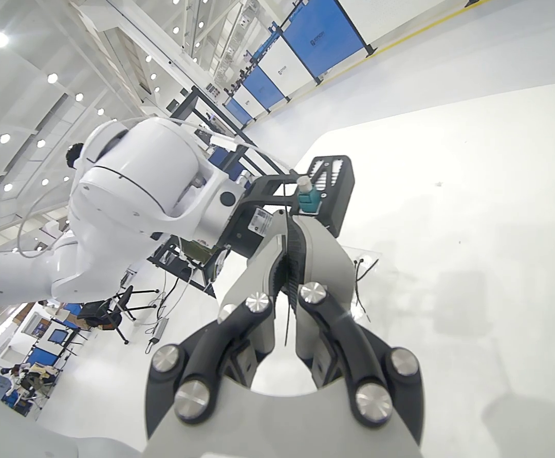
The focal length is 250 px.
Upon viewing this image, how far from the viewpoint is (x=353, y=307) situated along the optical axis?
1.055 ft

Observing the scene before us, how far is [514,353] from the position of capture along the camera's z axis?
0.596 ft

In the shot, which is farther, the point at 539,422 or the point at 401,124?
the point at 401,124

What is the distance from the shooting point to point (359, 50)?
12.250 feet

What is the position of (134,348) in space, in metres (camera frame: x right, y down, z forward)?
(-1.935, 1.631, 3.251)

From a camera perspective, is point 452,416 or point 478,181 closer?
point 452,416

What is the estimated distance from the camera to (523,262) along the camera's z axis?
214mm

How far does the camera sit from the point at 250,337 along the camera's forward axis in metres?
0.08

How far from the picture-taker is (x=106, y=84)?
5240mm

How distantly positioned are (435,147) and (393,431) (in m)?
0.45

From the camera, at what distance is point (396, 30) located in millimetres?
3115

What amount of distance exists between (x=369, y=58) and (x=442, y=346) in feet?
13.67

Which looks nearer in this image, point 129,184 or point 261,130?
point 129,184

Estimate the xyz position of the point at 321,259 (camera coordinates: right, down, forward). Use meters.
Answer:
(0.019, 0.012, 0.099)

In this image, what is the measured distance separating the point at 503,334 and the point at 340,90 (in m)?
3.92

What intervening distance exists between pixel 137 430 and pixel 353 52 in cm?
516.9

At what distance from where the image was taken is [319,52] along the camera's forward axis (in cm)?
390.8

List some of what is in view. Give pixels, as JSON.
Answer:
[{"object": "clear tray", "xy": [371, 262]}]
